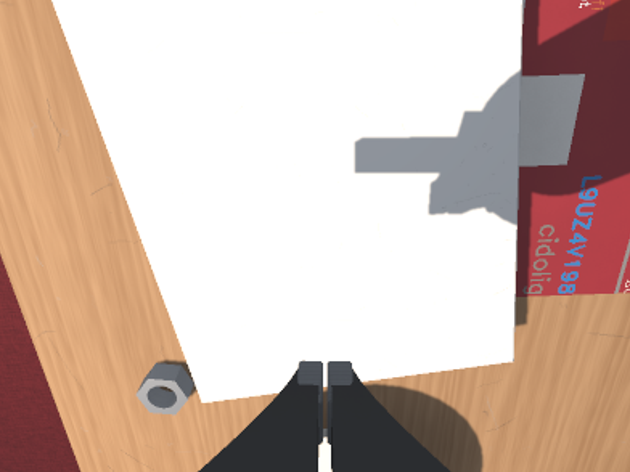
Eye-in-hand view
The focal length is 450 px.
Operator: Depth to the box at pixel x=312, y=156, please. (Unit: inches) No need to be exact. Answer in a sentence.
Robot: It's about 7 inches away.
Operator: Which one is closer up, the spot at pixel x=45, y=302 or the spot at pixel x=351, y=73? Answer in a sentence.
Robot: The spot at pixel x=351, y=73 is closest.
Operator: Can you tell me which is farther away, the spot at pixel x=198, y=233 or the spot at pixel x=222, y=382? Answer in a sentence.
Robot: The spot at pixel x=222, y=382 is more distant.
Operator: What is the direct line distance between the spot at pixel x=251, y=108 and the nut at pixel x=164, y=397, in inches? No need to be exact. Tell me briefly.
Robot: Looks like 7 inches.
